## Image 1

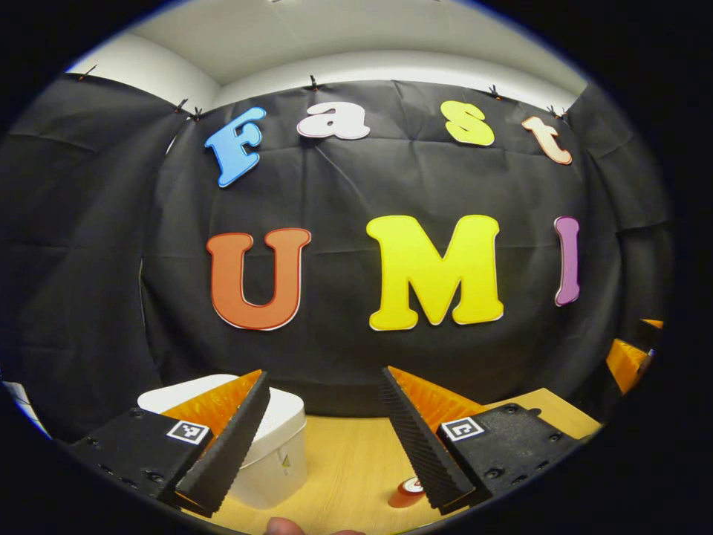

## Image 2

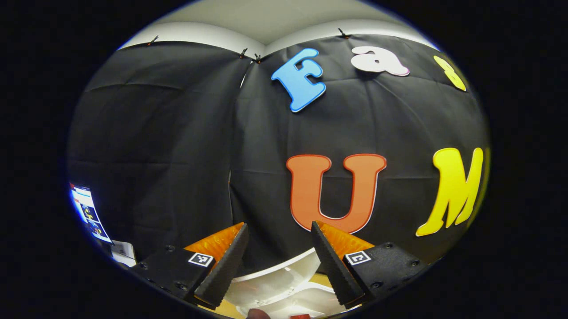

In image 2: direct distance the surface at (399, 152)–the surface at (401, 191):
12.0 cm
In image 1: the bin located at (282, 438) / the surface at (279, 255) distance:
47.6 cm
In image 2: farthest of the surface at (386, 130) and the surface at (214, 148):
the surface at (214, 148)
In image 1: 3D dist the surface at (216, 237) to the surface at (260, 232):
14.4 cm
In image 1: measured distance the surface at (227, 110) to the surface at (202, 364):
107.8 cm
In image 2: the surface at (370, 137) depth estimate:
34.2 cm
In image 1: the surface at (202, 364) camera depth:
55.0 cm
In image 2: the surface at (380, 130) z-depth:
32.3 cm
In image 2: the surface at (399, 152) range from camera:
28.9 cm
